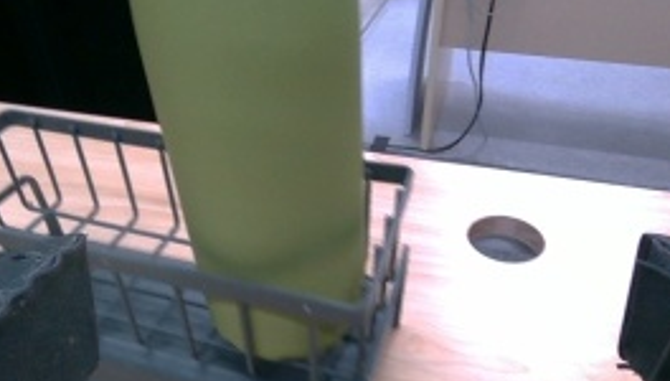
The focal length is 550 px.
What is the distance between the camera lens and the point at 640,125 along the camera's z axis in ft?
6.29

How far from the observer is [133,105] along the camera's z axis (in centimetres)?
150.2

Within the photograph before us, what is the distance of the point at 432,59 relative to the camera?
163.8cm

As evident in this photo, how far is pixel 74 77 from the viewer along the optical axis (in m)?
1.47

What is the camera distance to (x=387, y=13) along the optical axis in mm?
2950

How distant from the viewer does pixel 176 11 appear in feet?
0.49

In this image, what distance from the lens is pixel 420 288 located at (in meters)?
0.33

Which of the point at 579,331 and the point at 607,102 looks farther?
the point at 607,102

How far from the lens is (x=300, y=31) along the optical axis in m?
0.15

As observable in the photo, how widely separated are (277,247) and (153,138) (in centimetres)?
12.8

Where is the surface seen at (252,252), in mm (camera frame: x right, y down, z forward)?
(-29, 22, 188)

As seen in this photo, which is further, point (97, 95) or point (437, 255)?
point (97, 95)

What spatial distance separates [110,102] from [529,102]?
144.9cm

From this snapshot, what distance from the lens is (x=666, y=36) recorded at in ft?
4.68

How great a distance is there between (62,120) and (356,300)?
19.1 cm

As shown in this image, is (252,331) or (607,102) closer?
(252,331)

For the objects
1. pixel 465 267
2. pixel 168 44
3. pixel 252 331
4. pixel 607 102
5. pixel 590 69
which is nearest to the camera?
pixel 168 44

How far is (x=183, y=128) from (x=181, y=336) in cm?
11.8

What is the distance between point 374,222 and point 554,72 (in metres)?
2.15

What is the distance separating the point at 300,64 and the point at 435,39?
1.50 meters

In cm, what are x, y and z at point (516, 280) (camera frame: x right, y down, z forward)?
(10.9, 5.5, 33.5)

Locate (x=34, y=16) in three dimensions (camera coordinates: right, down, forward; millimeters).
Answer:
(-721, -415, 1304)

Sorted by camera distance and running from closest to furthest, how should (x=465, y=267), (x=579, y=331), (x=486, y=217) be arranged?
(x=579, y=331) < (x=465, y=267) < (x=486, y=217)
